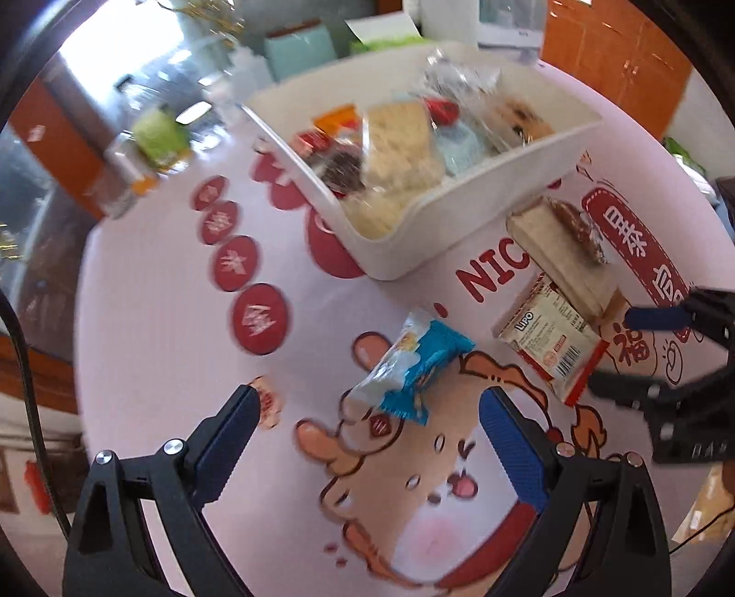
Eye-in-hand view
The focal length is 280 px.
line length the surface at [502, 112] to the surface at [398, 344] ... 24.7 cm.
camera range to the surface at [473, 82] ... 24.1 cm.
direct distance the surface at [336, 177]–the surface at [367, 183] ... 5.3 cm.
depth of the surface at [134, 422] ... 19.4 cm.
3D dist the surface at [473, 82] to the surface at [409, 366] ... 33.9 cm.
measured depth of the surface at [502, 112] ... 20.3 cm.
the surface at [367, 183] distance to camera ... 19.5 cm.
